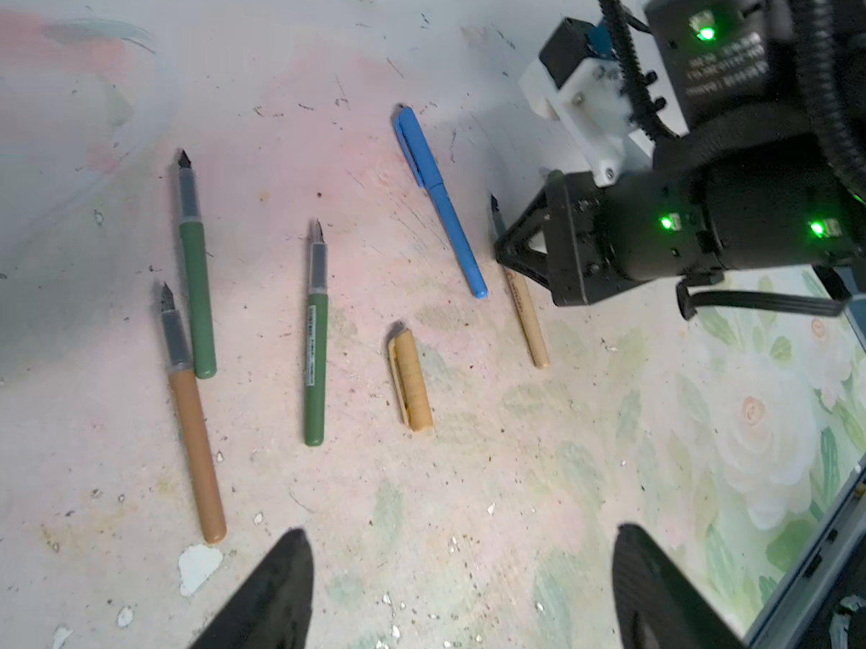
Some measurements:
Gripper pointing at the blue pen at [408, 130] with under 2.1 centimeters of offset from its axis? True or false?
False
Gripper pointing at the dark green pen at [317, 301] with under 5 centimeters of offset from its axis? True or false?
False
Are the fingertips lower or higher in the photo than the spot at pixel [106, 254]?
Lower
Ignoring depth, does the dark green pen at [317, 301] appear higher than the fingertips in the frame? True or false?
True
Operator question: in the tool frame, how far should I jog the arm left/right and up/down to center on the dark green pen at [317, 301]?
8.4 centimeters left, 6.0 centimeters down
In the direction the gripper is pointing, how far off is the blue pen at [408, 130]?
27.9 centimeters
